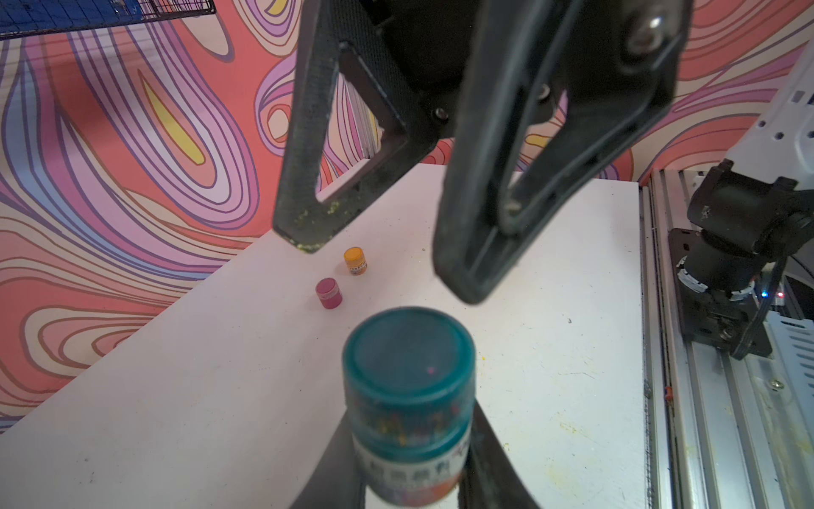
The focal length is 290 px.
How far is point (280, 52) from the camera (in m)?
0.637
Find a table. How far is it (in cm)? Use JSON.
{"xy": [176, 396], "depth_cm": 37.8}
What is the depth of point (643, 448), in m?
0.260
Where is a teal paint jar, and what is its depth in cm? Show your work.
Location: (410, 445)
Opposite edges: (346, 406), (474, 406)
Size in pixels = 474 − 346 = 128 px
Physical size ≈ 2.9 cm
Distance from the camera = focal length × physical size / size in pixels = 290 × 2.9 / 128 = 6.6 cm
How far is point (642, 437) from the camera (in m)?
0.267
